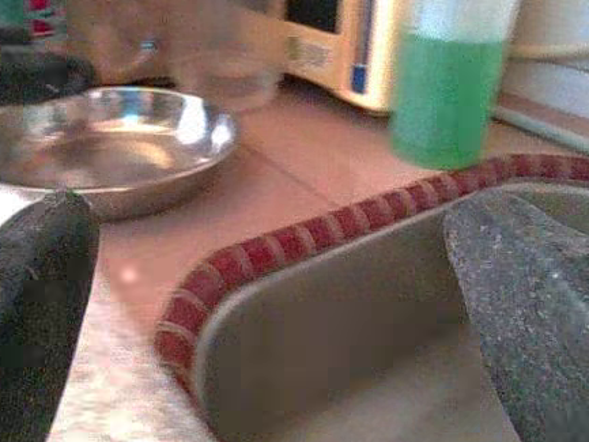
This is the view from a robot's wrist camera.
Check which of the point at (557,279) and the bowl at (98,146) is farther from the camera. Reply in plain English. In terms of distance to the camera, between the point at (557,279) and the bowl at (98,146) the larger belongs to the bowl at (98,146).
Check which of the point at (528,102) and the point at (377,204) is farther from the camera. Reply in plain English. In terms of distance to the camera, between the point at (528,102) and the point at (377,204) the larger belongs to the point at (528,102).
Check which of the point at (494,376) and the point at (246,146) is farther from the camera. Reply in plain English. In terms of distance to the camera, between the point at (494,376) and the point at (246,146) the larger belongs to the point at (246,146).
